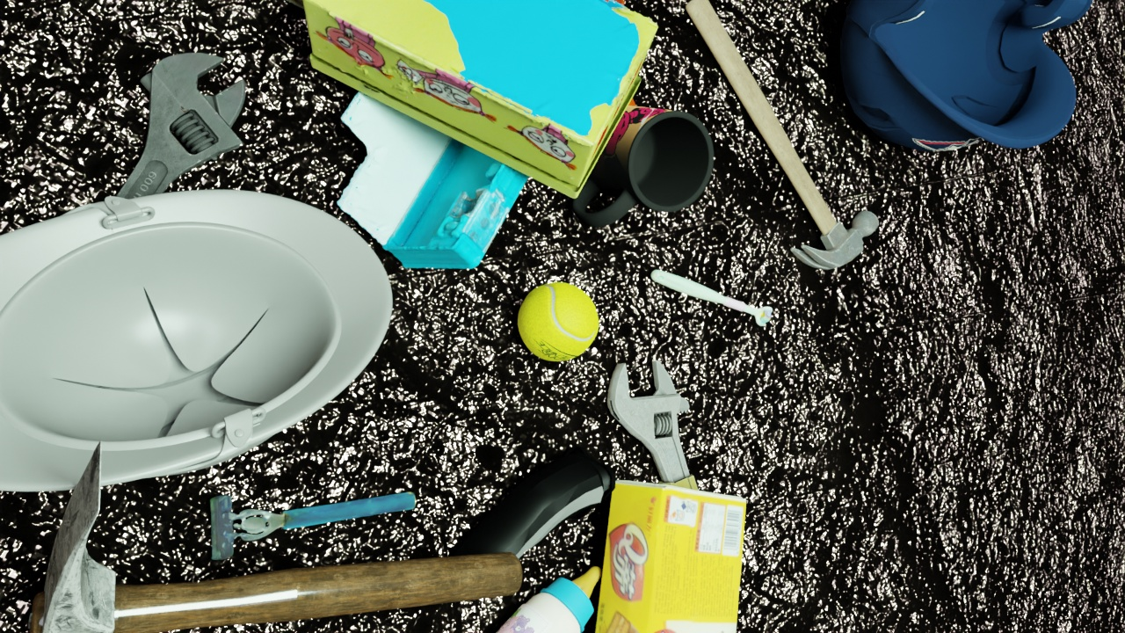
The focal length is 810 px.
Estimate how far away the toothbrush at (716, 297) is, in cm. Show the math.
Edges: (650, 276), (772, 317)
Physical size across the line of sight ~ 12.7 cm
Apparent size = sqrt((772 - 650)**2 + (317 - 276)**2) = 129 px
Depth = focal length * physical size / apparent size = 810 * 12.7 / 129 = 79.7 cm
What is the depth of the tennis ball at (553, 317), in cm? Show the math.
Edges: (517, 321), (599, 321)
Physical size across the line of sight ~ 6.9 cm
Apparent size = 599 - 517 = 82 px
Depth = focal length * physical size / apparent size = 810 * 6.9 / 82 = 68.2 cm
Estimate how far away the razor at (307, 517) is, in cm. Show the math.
Edges: (210, 509), (414, 507)
Physical size across the line of sight ~ 14.5 cm
Apparent size = sqrt((414 - 210)**2 + (509 - 507)**2) = 204 px
Depth = focal length * physical size / apparent size = 810 * 14.5 / 204 = 57.6 cm
